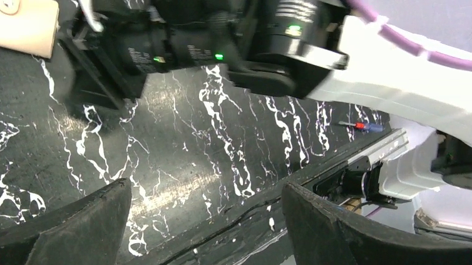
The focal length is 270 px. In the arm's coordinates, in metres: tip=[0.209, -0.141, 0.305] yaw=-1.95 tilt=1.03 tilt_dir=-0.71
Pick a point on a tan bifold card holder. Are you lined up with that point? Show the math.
Tan bifold card holder: pixel (14, 24)
Spot straight below the gripper: (115, 176)
Error right in the image ≈ -0.133 m
Error up in the image ≈ 0.194 m
Image right, in the arm's axes = (cos(yaw), sin(yaw)) = (cos(-1.95), sin(-1.95)) = (-0.370, -0.929)
Image up, in the arm's axes = (-sin(yaw), cos(yaw)) = (0.929, -0.370)
Move = error right × image right + error up × image up = -0.133 × (-0.370, -0.929) + 0.194 × (0.929, -0.370) = (0.229, 0.052) m
New position = tip + move = (0.209, -0.141) + (0.229, 0.052) = (0.438, -0.089) m
Length of the move = √(0.229² + 0.052²) = 0.235 m
Lined up (within 0.02 m)? 0.235 ≥ 0.02, so no
